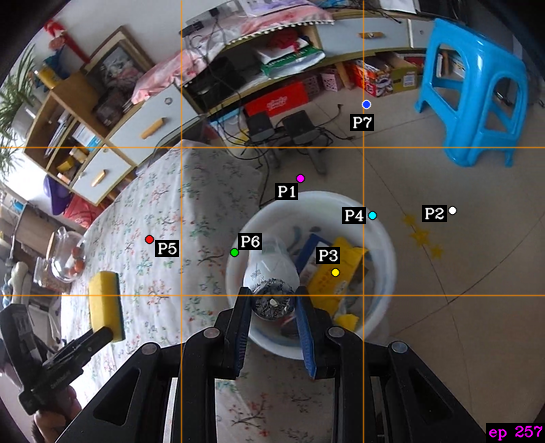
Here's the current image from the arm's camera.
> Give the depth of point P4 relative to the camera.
20.9 cm
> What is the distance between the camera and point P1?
66.0 cm
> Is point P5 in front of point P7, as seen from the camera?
yes
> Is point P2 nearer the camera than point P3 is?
no
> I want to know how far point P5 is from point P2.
74.7 cm
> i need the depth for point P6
25.5 cm
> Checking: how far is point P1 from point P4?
48.2 cm
